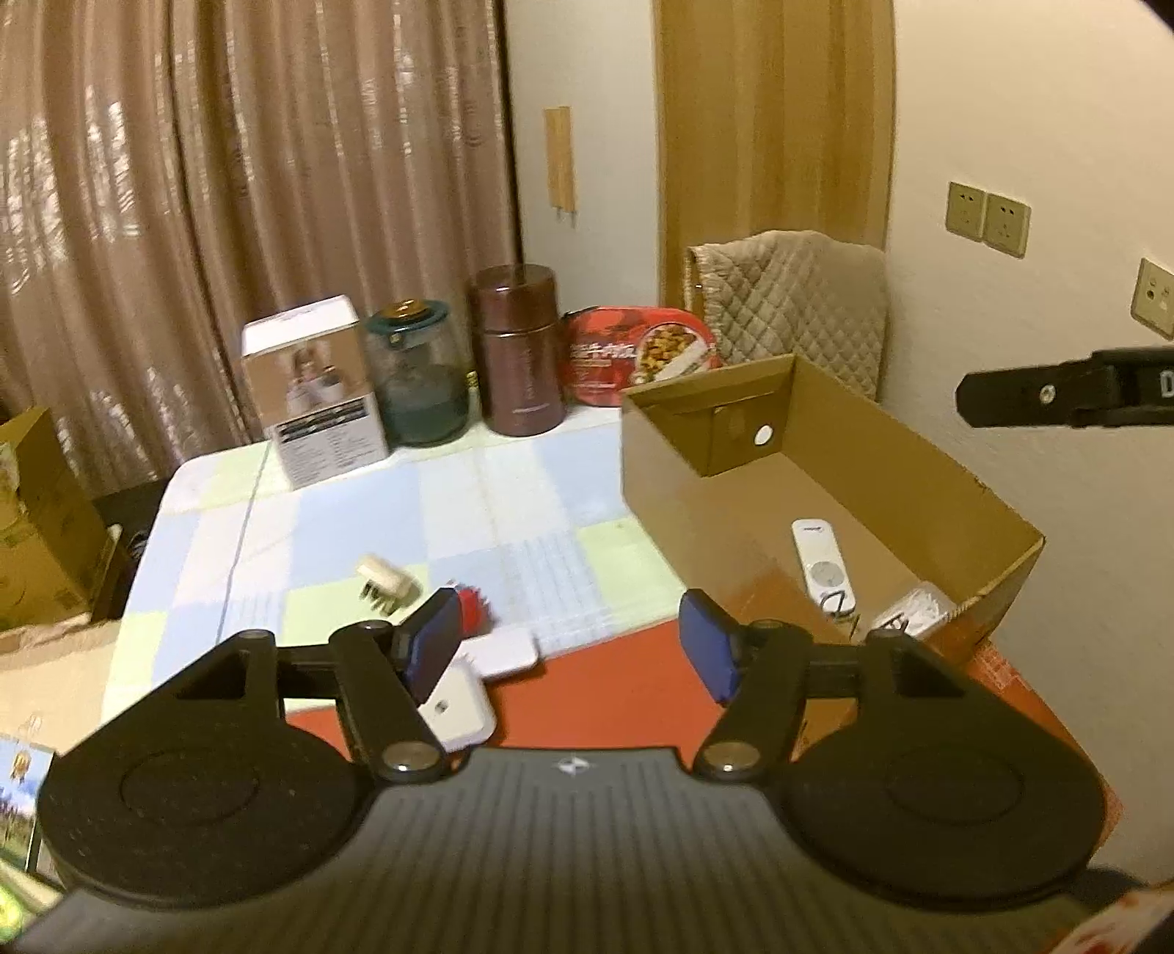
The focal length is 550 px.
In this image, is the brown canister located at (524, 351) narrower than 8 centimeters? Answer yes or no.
no
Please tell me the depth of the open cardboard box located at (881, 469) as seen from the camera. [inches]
Looks like 18.3 inches.
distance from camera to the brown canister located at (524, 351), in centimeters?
62.3 centimeters or so.
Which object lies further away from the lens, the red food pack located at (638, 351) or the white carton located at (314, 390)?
The red food pack.
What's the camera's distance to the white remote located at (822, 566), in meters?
Depth: 0.450 meters.
